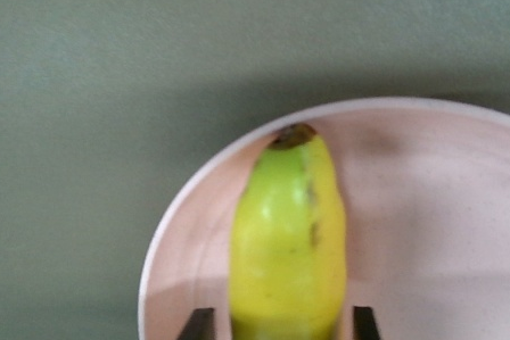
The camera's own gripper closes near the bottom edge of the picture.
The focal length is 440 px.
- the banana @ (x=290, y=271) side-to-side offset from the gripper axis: right 5 mm
